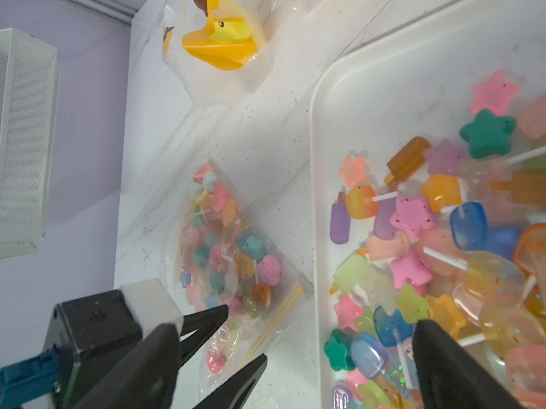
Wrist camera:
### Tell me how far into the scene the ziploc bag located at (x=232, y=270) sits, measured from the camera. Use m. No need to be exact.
approx. 0.28 meters

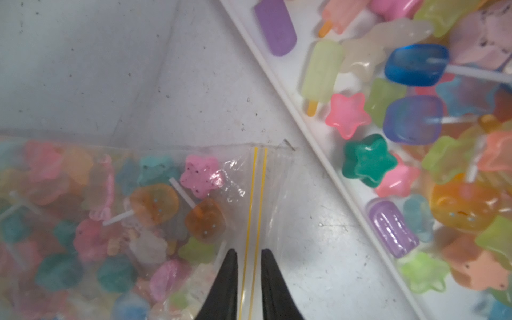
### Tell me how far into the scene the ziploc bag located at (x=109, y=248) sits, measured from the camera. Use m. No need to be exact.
approx. 0.10 meters

